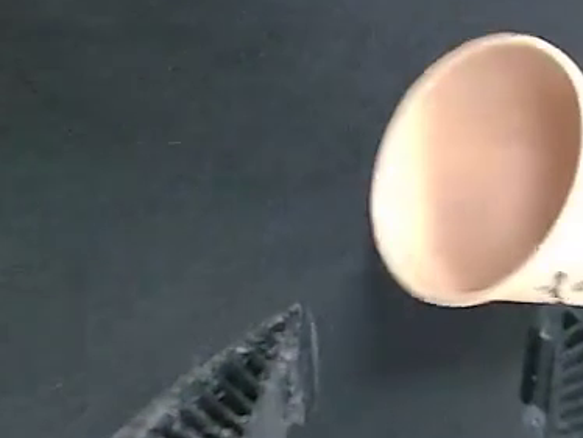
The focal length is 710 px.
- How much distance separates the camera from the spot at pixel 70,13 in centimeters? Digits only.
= 18.2
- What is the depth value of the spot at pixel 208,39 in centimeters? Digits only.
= 19.7
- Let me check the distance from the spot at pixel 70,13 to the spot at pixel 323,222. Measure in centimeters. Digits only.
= 8.8
